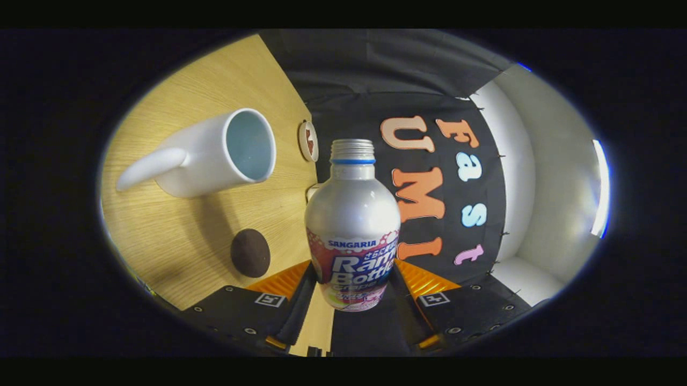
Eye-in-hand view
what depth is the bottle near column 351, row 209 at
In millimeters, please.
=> ~94 millimeters
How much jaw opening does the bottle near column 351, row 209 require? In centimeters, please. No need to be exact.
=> ~6 centimeters
